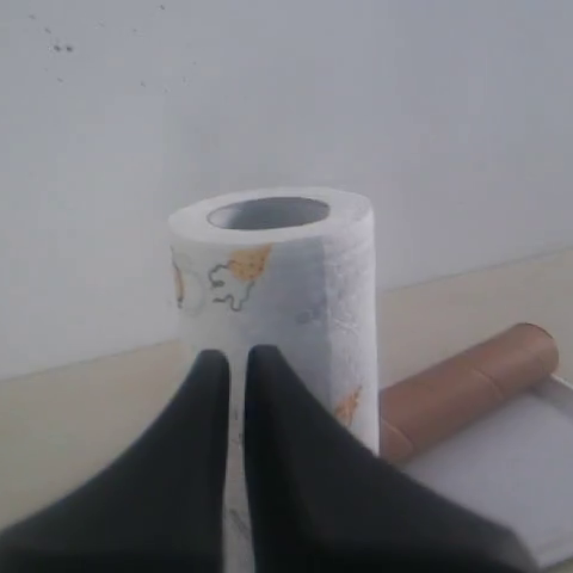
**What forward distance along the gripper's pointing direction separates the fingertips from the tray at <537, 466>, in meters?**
0.244 m.

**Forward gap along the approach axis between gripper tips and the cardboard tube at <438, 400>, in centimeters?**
28.0 cm.

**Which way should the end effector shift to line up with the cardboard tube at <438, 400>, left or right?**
Right.

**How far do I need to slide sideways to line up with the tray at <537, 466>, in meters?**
0.213 m to the right.

